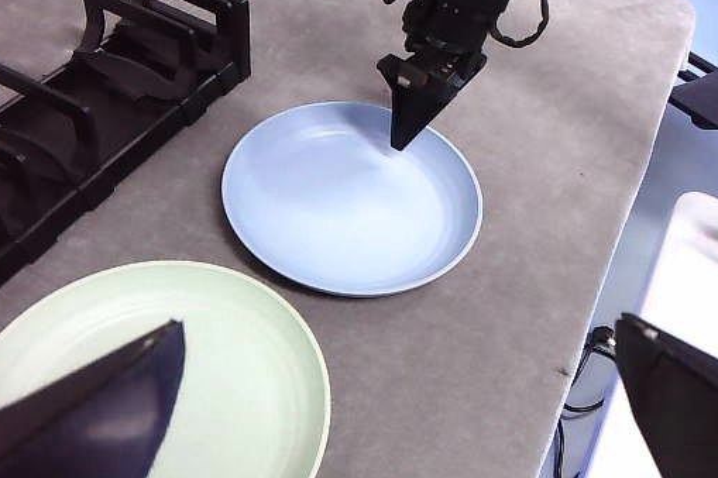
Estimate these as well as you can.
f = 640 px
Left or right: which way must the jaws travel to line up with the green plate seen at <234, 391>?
left
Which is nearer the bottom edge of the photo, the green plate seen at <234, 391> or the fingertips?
the green plate seen at <234, 391>
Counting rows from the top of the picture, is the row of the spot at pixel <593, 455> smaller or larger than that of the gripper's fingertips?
larger
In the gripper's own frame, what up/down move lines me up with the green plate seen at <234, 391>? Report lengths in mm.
171 down
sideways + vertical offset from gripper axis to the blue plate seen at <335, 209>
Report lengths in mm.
53 left, then 105 down
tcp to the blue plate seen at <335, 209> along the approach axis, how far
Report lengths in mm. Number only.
360
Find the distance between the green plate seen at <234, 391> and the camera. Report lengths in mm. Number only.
394
